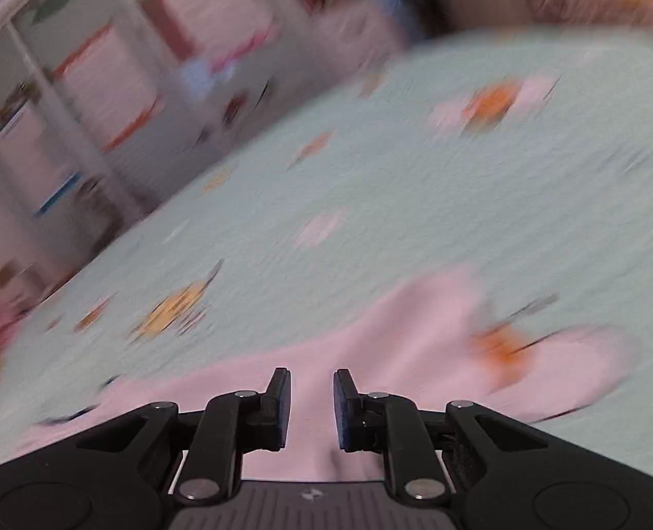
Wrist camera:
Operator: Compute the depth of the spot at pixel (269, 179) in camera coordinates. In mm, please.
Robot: 590 millimeters
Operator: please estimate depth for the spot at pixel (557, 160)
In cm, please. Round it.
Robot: 24 centimeters
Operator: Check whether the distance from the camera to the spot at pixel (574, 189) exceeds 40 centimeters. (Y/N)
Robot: N
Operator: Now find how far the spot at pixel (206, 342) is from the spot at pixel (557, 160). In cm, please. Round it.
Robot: 31 centimeters
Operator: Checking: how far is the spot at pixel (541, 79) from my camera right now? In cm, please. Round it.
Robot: 37 centimeters
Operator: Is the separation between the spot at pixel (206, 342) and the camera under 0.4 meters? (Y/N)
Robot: Y
